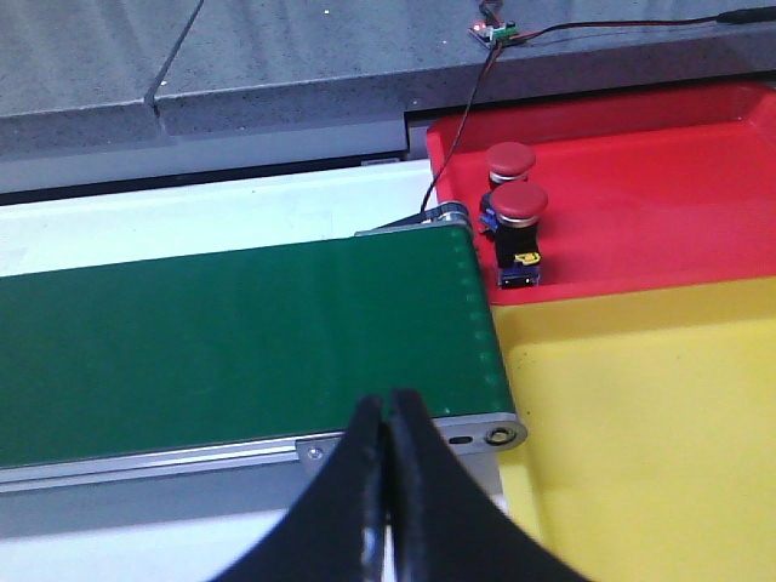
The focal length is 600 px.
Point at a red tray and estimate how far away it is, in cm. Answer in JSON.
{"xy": [658, 178], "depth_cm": 52.5}
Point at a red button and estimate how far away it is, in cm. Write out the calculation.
Location: (518, 199)
Edges: (490, 200), (547, 200)
Span in the image = 547 - 490 = 57 px
Physical span: about 3.7 cm
Depth = focal length * physical span / span in the image = 600 * 3.7 / 57 = 38.9 cm
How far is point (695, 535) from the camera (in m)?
0.306
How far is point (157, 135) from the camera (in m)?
0.552
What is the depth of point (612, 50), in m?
0.513
